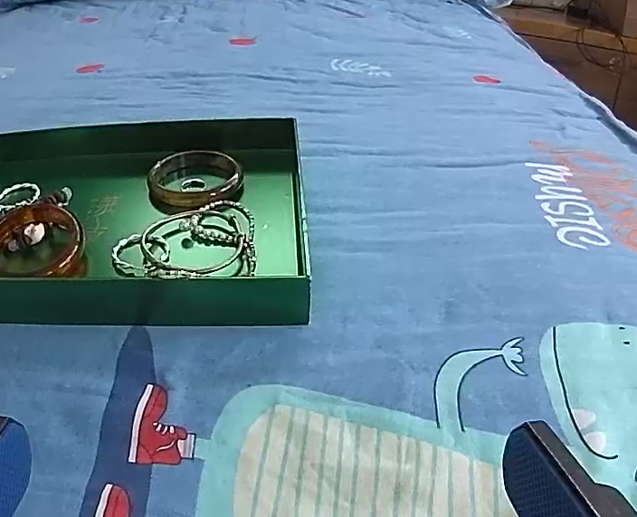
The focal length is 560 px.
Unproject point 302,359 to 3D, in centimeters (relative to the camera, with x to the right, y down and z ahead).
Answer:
(-0.8, 5.4, 29.7)

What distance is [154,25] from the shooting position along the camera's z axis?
981 millimetres

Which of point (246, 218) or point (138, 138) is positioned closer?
point (246, 218)

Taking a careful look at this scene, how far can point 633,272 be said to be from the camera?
36.8 cm

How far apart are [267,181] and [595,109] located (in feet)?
1.668

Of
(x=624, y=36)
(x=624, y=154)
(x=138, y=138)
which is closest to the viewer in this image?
(x=138, y=138)

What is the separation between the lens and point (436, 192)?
1.487 feet

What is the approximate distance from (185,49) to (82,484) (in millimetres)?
729

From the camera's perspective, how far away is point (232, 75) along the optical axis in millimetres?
703

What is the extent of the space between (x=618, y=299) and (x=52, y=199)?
41.6 cm

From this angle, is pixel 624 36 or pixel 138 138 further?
pixel 624 36

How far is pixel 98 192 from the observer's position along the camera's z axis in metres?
0.425

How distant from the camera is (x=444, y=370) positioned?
0.293m

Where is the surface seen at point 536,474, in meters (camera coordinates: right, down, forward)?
(0.039, 0.038, 0.088)

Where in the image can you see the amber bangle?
(33, 240)

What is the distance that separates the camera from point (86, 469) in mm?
235

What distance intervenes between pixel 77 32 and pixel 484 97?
790 millimetres

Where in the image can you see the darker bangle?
(195, 178)

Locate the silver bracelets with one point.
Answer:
[187,240]

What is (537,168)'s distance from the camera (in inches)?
19.68
